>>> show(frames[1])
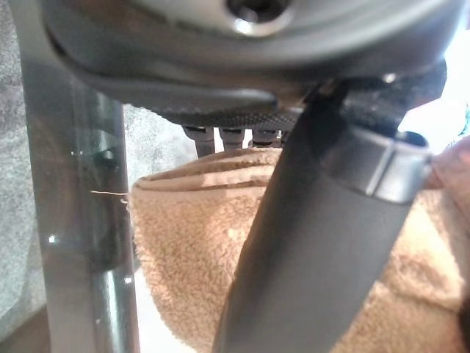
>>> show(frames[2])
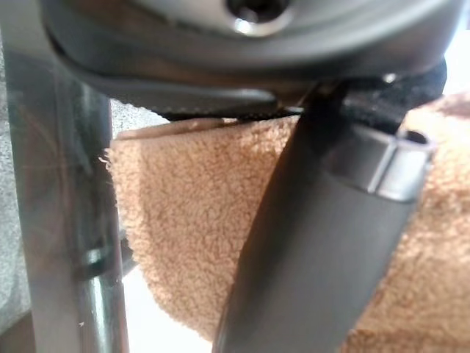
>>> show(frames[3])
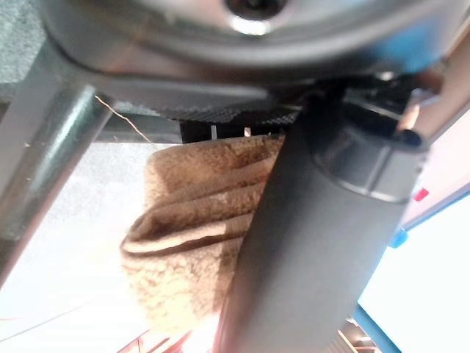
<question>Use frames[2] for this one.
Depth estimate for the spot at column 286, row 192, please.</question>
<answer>0.06 metres</answer>
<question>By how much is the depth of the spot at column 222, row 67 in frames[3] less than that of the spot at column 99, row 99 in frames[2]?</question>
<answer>0.10 metres</answer>
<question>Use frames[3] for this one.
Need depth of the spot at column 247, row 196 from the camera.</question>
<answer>0.08 metres</answer>
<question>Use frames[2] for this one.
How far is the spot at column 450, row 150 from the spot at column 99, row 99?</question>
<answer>0.19 metres</answer>
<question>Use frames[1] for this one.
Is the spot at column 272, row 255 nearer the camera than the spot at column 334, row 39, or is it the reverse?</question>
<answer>The spot at column 334, row 39</answer>
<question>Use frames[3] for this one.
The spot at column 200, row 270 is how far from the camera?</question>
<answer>0.08 metres</answer>
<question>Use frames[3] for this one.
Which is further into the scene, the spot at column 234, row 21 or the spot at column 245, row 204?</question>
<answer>The spot at column 245, row 204</answer>
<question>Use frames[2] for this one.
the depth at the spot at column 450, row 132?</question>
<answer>0.07 metres</answer>
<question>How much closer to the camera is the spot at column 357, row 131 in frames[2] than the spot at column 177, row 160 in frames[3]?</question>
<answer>0.04 metres</answer>
